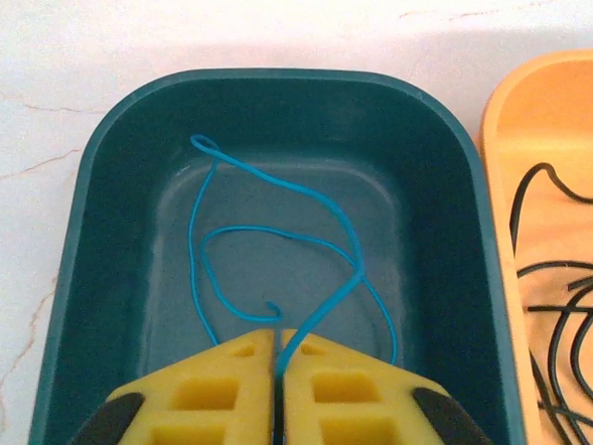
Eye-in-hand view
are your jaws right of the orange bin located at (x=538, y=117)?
Nope
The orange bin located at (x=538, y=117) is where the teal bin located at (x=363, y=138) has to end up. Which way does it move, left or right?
Right
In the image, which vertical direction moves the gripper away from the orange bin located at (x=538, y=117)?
Down
